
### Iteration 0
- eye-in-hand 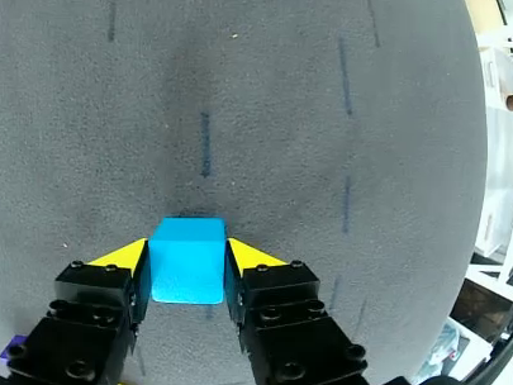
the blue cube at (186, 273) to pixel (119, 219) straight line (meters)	0.05

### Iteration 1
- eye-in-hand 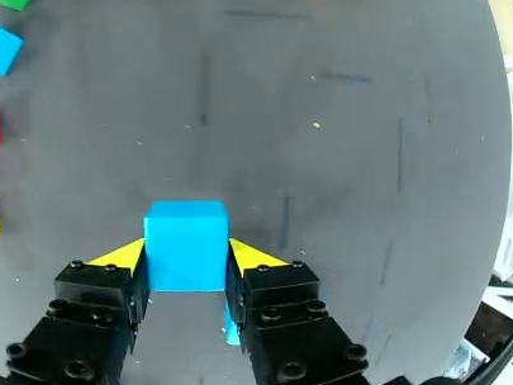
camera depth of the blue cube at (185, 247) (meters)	0.09

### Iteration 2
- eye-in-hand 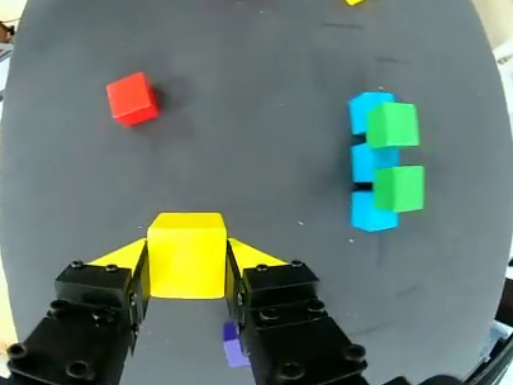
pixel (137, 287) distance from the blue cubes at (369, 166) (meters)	0.18
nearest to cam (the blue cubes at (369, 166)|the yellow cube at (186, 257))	yellow cube

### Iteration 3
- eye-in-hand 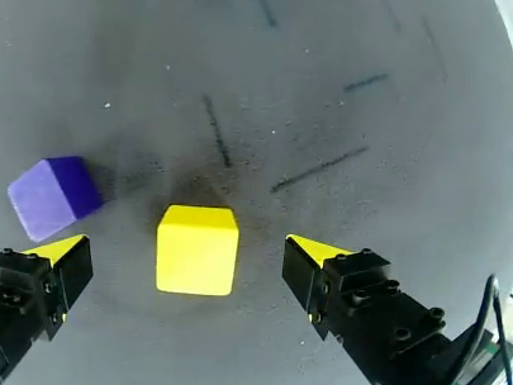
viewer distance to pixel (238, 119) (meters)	0.12
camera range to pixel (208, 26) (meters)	0.11
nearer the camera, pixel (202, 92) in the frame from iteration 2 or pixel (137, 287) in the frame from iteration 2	pixel (137, 287) in the frame from iteration 2

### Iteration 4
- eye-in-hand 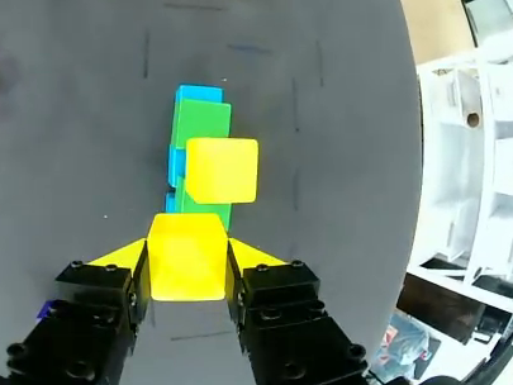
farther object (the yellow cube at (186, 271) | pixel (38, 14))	pixel (38, 14)
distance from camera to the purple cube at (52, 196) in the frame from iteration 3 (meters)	0.08
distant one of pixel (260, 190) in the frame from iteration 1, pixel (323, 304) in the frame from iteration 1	pixel (260, 190) in the frame from iteration 1
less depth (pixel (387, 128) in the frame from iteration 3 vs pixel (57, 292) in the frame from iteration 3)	pixel (57, 292) in the frame from iteration 3
